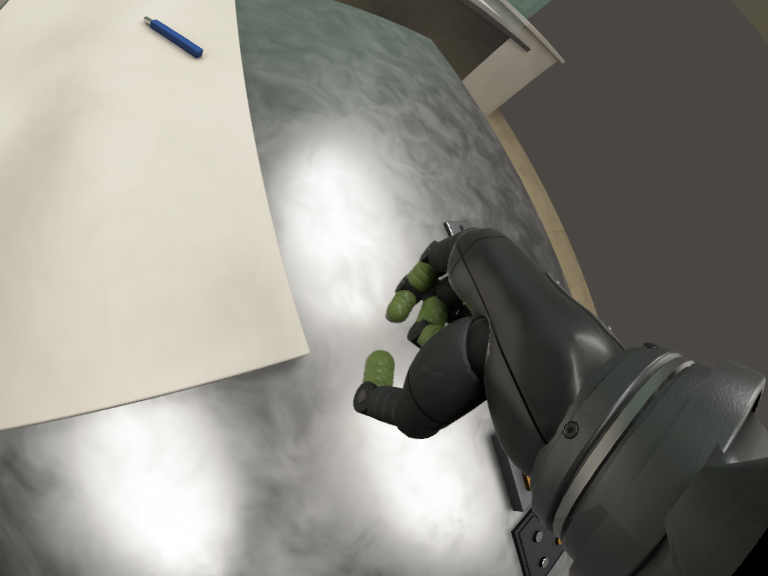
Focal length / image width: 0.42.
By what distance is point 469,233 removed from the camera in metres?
0.13

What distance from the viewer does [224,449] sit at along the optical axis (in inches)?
7.57

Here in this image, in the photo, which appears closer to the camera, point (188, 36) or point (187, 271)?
point (187, 271)

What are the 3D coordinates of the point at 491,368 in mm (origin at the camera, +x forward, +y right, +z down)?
(83, 30, 22)

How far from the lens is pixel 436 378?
0.10 metres

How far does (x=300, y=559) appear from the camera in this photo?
0.607ft

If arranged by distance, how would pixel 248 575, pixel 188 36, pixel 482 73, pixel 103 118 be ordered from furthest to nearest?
pixel 482 73, pixel 188 36, pixel 103 118, pixel 248 575

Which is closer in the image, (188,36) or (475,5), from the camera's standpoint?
(188,36)

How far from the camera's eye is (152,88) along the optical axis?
216 mm

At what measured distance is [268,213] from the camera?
0.25 metres

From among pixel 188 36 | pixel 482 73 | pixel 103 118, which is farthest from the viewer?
pixel 482 73

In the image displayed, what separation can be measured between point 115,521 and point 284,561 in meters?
0.13

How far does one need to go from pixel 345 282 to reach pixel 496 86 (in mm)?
3242

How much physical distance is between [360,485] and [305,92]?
451 millimetres

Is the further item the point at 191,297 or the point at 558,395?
the point at 191,297

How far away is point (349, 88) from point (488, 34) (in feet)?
7.95

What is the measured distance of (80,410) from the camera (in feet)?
0.42

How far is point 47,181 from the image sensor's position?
14.2 cm

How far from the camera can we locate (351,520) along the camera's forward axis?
0.725 ft

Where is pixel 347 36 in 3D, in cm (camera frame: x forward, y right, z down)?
(47.9, -7.0, -47.9)

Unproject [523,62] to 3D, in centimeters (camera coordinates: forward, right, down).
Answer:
(228.7, 130.4, -210.8)

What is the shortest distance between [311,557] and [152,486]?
0.443 feet

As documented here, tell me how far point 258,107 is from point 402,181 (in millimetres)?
203
